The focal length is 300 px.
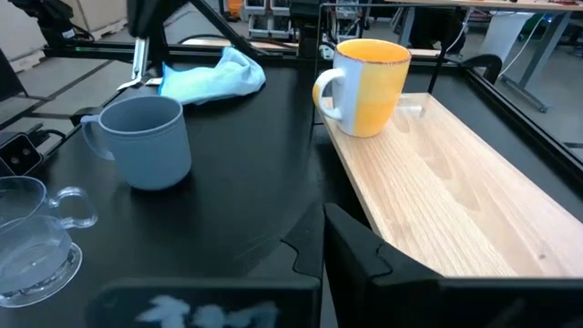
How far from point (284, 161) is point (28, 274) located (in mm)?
291

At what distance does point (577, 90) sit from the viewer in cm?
286.7

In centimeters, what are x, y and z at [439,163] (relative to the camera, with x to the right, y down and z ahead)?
(17.5, -0.1, 34.8)

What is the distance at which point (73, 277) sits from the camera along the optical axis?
0.885 ft

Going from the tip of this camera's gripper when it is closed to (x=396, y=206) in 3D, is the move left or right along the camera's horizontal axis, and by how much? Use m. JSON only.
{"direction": "right", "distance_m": 0.093}

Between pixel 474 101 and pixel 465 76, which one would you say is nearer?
pixel 474 101

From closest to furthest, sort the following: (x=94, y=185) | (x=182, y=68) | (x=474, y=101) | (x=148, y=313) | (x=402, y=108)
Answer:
(x=148, y=313)
(x=94, y=185)
(x=402, y=108)
(x=474, y=101)
(x=182, y=68)

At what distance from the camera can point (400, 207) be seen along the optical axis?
0.29 metres

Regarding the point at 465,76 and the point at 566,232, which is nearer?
the point at 566,232

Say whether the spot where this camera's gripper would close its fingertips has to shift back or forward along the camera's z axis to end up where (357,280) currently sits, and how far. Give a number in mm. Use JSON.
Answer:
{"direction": "back", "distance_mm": 45}

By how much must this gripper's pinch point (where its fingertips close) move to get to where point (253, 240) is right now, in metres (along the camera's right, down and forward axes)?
(-0.052, 0.063, 0.201)

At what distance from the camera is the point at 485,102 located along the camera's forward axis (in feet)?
1.95

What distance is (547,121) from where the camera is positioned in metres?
2.40

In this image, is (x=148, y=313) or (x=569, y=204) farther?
(x=569, y=204)

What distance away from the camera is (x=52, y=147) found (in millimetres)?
418

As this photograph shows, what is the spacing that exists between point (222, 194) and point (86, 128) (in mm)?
175

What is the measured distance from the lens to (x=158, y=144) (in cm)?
31.8

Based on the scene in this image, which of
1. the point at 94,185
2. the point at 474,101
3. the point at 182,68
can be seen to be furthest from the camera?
the point at 182,68

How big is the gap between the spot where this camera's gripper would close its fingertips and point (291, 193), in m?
0.26

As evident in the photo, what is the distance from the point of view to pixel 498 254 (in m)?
0.25

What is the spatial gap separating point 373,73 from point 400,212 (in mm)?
151

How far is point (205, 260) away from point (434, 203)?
9.32 inches

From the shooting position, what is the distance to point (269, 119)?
0.51 metres

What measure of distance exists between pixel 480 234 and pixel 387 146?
147mm

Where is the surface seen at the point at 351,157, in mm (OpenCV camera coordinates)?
(70, -9, 351)

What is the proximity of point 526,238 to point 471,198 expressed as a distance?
5.7 cm

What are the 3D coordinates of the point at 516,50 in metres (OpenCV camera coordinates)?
(2.515, -1.279, 3.249)
